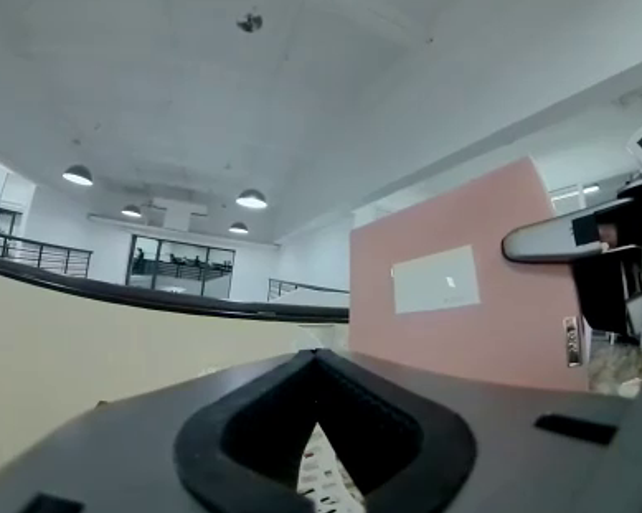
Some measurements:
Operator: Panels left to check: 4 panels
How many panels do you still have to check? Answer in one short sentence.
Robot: I still have 4 panels to check.
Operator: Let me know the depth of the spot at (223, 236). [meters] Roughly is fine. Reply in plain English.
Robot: From the lens, the spot at (223, 236) is about 6.6 m away.
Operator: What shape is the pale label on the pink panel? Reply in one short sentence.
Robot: The pale label is roughly rectangular.
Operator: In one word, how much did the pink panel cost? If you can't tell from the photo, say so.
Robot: Unknown
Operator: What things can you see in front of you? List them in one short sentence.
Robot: I can see a pink panel with a pale label, dark gripper jaws, hanging lamps, railings, a large window and a pale yellow surface.
